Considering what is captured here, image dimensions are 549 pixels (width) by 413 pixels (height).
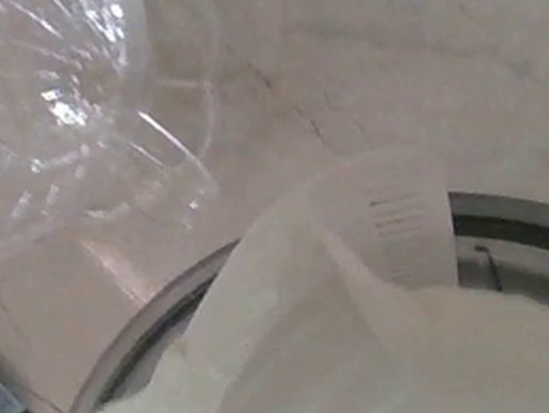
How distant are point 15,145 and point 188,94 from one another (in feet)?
0.23

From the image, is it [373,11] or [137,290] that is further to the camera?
[137,290]

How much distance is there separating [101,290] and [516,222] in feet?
0.73

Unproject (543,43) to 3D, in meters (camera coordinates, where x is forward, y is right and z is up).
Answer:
(0.255, 0.079, 0.047)

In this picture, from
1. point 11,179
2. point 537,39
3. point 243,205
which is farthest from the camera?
point 11,179

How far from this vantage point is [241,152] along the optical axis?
0.28 meters

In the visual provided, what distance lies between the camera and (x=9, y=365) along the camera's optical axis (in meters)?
0.31

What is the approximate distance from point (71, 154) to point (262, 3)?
8.5 cm

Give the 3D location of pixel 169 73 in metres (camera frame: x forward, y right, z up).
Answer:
(0.285, -0.036, 0.044)

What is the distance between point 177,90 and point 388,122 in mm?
71

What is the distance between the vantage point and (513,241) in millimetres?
95

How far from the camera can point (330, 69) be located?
0.891 ft

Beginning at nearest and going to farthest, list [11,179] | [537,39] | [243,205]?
[537,39] < [243,205] < [11,179]

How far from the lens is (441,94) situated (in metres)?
0.26

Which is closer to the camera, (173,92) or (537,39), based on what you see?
(537,39)

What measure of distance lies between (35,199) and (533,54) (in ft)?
0.57

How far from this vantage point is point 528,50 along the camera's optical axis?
25.6 centimetres

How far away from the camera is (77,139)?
0.29 metres

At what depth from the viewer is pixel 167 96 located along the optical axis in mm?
286

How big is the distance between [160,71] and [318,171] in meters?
0.06

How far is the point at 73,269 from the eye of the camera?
0.979ft

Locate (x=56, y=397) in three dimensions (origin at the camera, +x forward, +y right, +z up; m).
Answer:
(0.303, -0.082, -0.071)
